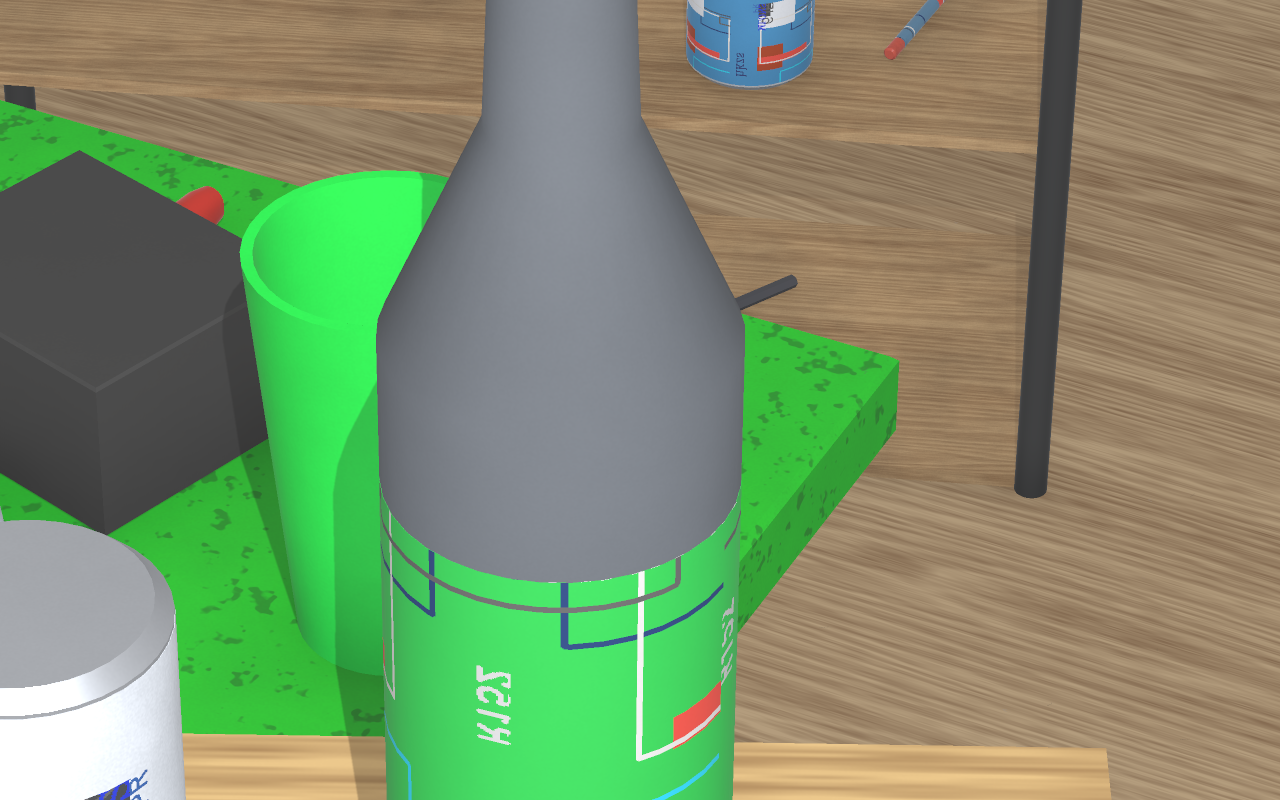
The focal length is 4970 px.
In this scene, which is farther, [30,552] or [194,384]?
[194,384]

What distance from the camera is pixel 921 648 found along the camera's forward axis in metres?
2.544

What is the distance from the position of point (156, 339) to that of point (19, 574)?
0.214 metres

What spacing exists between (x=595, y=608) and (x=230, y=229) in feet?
1.310

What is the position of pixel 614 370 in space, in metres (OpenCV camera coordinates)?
(-0.005, -0.006, 0.990)

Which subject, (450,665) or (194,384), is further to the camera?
(194,384)

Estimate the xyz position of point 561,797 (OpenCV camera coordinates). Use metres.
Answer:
(-0.016, 0.084, 1.045)

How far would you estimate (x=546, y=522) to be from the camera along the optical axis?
1003mm

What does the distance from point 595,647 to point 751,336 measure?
1.109 feet

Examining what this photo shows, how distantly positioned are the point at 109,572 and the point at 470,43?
1.558 meters

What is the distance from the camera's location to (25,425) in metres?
1.277

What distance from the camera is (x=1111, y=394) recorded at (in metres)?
2.728

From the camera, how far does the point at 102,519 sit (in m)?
1.271

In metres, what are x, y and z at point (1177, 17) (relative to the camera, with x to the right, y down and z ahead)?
(0.330, -0.235, 3.053)

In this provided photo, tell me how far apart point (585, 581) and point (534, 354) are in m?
0.053

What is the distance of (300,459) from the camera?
1194 millimetres

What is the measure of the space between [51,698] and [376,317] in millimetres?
226

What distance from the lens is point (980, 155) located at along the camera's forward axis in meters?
2.923

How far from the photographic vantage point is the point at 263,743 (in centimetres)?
120.4

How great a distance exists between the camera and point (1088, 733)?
2.490 meters
